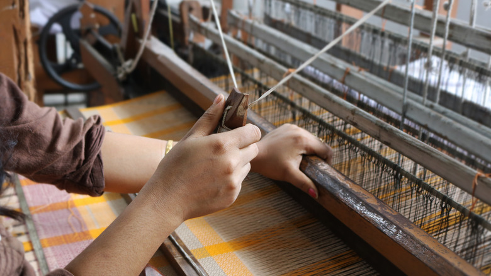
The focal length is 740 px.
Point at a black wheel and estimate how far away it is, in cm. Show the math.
Location: (73, 43)
Opposite edges: (53, 79), (95, 5)
Size in the image = sqrt((95 - 53)^2 + (79 - 5)^2) = 85 px
Real size: about 26.0 cm
Distance from the camera = focal length * real size / size in the image = 740 * 26.0 / 85 = 226.4 cm
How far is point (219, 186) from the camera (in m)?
0.84
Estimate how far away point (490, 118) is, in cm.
122.3
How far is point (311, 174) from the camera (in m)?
0.99
